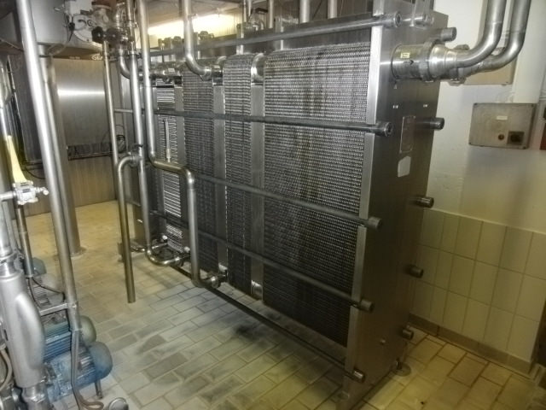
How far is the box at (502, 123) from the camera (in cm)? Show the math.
Opposite edges: (469, 126), (533, 126)
True size: about 33.4 cm
Size in pixels = 533 - 469 = 64 px
Focal length: about 380 px
Depth = focal length * true size / size in pixels = 380 * 33.4 / 64 = 198.3 cm
